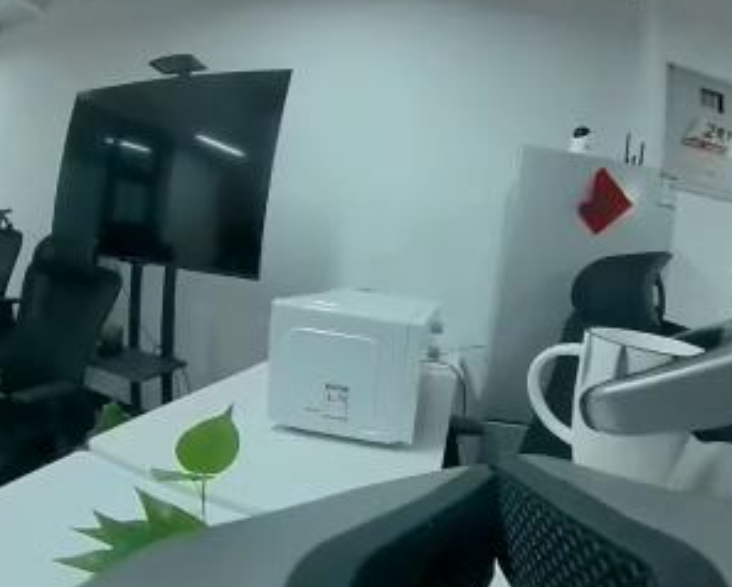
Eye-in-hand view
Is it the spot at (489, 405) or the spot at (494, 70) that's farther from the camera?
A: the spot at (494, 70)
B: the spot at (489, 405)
A
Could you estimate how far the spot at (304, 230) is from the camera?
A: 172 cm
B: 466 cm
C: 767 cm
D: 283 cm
A
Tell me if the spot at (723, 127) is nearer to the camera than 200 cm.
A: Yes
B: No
A
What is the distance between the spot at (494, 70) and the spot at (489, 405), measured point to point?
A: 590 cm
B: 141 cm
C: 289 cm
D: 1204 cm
B
